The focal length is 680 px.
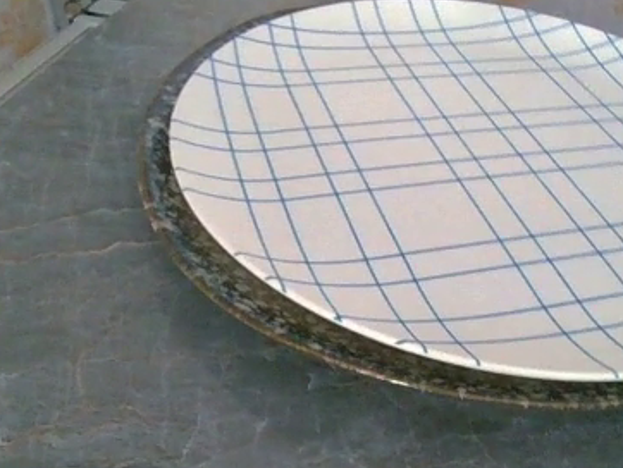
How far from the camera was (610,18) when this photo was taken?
0.42m

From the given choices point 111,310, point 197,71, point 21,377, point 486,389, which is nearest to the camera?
point 486,389

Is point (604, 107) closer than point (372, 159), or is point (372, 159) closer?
point (372, 159)

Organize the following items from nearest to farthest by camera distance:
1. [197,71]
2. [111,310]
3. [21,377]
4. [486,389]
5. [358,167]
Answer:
[486,389] < [21,377] < [111,310] < [358,167] < [197,71]

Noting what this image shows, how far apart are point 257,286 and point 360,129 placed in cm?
10.2

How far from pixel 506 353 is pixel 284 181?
0.338 feet

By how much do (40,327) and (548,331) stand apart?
16.2 centimetres

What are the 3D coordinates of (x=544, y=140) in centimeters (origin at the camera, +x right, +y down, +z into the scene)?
(9.8, -3.9, 28.1)

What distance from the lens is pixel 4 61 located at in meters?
0.45

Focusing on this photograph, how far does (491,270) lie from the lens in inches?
8.55

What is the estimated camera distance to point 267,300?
20.4 centimetres

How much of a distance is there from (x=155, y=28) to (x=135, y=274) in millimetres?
202

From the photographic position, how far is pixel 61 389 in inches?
8.13

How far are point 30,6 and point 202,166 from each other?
290 mm

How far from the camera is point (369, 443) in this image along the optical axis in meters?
0.20

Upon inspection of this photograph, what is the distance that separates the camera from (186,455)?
0.19 meters

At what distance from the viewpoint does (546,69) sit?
1.088ft

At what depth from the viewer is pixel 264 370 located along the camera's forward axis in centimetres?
21.5

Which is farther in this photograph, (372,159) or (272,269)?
(372,159)

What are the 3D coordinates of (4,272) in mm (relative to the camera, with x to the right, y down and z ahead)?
(-107, 14, 243)

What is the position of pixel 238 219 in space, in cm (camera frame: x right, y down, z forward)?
(-2.3, -0.4, 22.3)

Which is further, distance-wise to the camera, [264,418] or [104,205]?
[104,205]

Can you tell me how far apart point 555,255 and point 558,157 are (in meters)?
0.06
